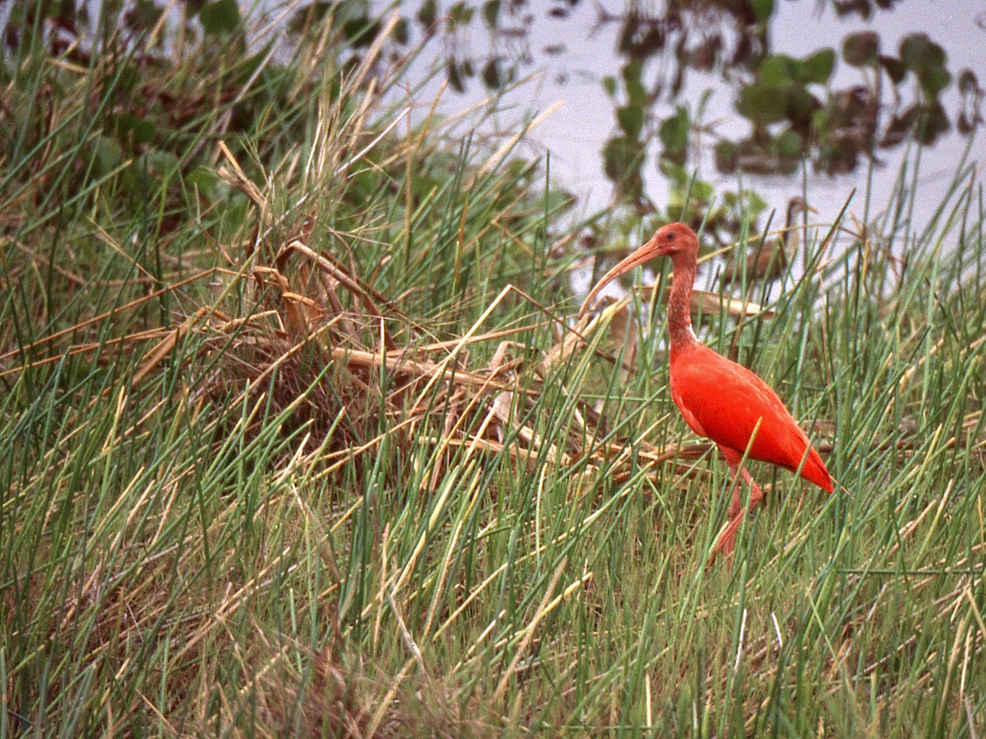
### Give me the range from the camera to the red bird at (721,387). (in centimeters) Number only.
249.6

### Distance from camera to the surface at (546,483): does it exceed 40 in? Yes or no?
yes

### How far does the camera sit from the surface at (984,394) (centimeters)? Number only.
295.2

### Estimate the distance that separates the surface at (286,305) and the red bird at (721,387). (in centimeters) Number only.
66.9

